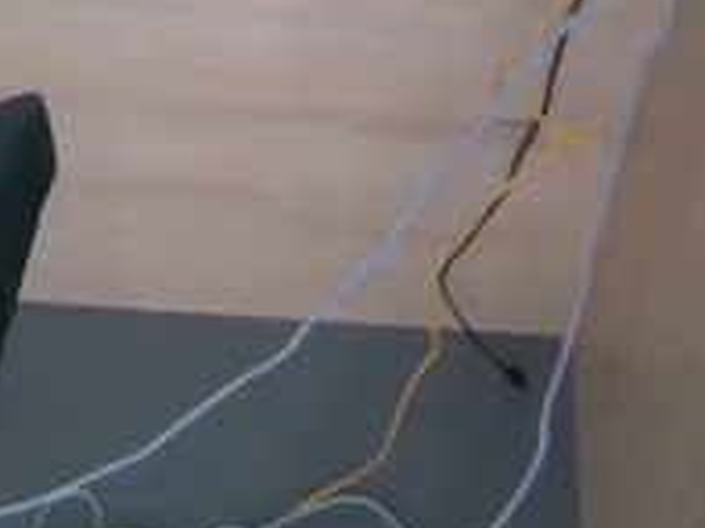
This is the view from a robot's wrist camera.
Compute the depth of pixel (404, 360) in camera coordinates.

132.9 centimetres.

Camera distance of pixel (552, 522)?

122.4 centimetres.

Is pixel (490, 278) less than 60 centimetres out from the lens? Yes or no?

No.

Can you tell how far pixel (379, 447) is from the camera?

127.1 centimetres.

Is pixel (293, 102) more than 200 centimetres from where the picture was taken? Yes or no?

No.

